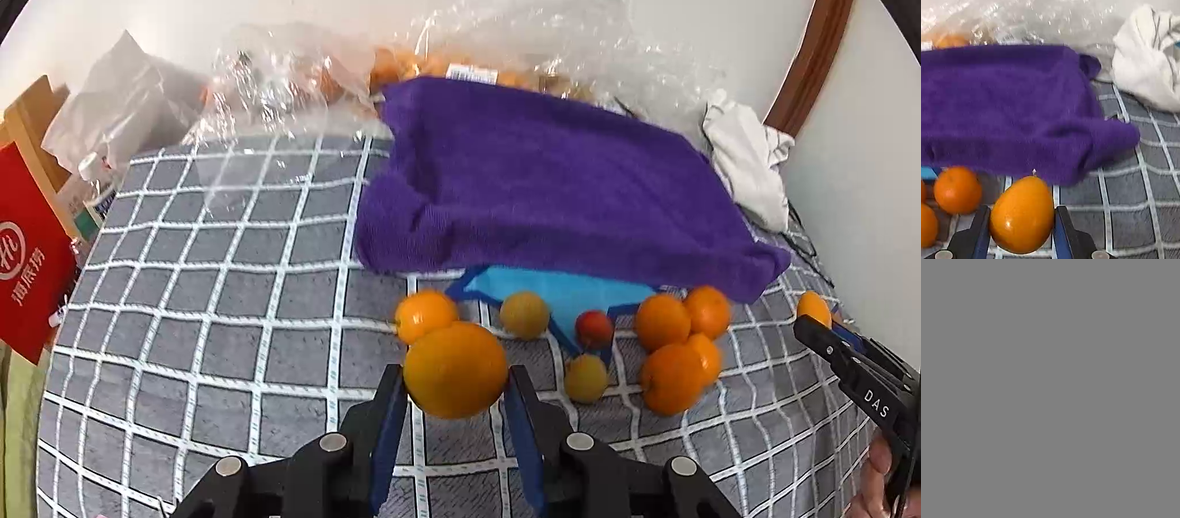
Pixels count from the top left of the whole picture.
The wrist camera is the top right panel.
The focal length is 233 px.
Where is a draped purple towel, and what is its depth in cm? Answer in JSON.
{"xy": [972, 108], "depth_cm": 27.8}
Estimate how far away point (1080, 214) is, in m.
0.18
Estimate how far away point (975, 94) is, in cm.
29.8
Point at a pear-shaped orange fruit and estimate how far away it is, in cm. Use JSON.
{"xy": [1022, 215], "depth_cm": 10.3}
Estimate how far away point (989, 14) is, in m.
0.38
